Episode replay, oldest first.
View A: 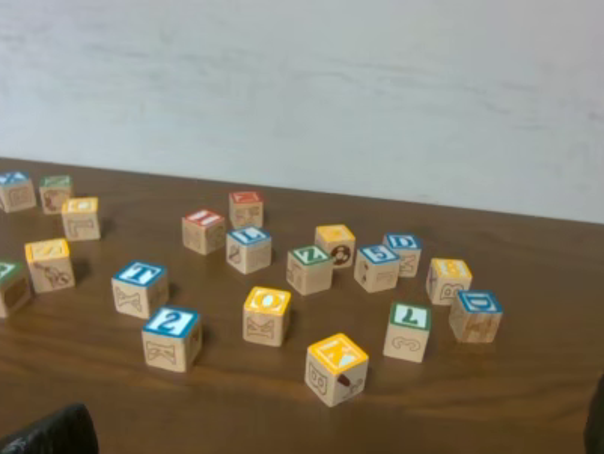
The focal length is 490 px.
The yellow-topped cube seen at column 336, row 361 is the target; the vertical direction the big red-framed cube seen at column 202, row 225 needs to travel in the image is down.
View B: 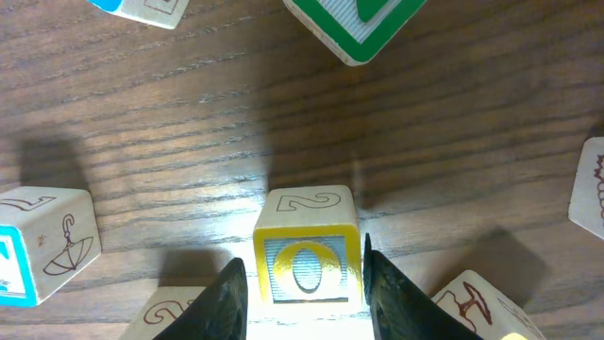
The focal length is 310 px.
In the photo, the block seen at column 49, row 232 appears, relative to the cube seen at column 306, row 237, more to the left.
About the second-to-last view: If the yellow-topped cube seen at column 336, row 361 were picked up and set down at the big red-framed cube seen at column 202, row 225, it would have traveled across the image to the left.
